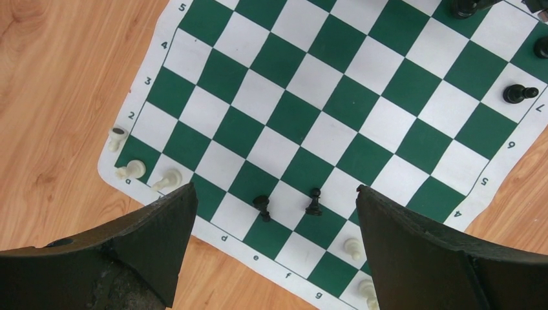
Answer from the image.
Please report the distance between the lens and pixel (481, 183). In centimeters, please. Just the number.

24.3

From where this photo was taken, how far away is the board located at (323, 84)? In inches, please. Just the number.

9.6

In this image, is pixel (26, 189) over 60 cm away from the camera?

No

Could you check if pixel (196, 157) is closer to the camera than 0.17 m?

No

